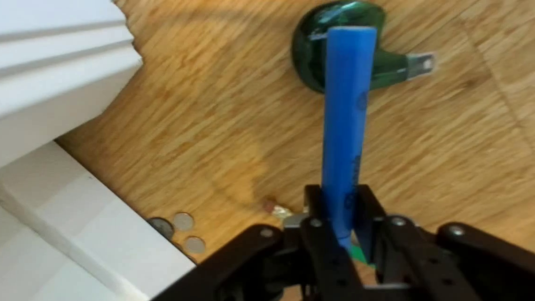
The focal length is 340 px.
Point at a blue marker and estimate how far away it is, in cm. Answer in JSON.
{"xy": [350, 40], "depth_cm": 12.1}
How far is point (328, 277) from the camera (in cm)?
9.1
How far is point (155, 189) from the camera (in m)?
0.271
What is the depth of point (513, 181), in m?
0.235
